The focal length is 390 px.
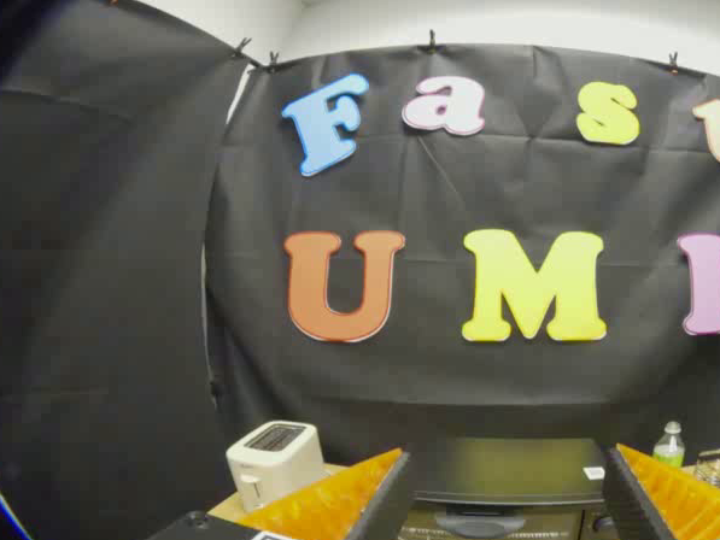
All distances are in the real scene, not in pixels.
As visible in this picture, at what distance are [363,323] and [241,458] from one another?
48.8 cm

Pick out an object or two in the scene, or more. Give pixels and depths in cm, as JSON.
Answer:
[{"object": "jar", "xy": [715, 469], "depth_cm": 41.5}, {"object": "small bottle", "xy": [668, 445], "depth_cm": 45.0}, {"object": "white toaster", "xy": [273, 462], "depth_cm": 56.8}, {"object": "toaster oven", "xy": [504, 521], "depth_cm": 33.1}]

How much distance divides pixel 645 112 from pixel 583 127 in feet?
0.753

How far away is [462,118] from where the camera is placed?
1.020m

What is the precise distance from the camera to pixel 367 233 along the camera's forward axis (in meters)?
1.023

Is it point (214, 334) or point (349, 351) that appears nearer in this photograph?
point (349, 351)

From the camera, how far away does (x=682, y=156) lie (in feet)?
2.656

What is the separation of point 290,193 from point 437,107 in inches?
19.49

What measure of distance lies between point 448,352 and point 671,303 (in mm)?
579

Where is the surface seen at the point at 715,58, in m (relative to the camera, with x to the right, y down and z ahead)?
(1.107, -0.975, 0.787)

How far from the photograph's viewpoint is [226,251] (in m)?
1.086

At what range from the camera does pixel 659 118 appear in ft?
2.810

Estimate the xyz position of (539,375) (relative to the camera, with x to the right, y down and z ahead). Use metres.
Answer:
(0.401, 0.278, 0.803)

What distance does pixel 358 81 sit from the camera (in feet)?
3.714

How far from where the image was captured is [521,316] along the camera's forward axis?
0.864 metres

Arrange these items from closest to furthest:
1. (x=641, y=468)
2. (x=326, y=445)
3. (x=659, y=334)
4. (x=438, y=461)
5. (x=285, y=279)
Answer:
(x=641, y=468), (x=438, y=461), (x=659, y=334), (x=326, y=445), (x=285, y=279)

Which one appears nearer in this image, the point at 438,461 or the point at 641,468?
the point at 641,468

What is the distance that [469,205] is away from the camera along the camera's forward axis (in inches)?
38.28
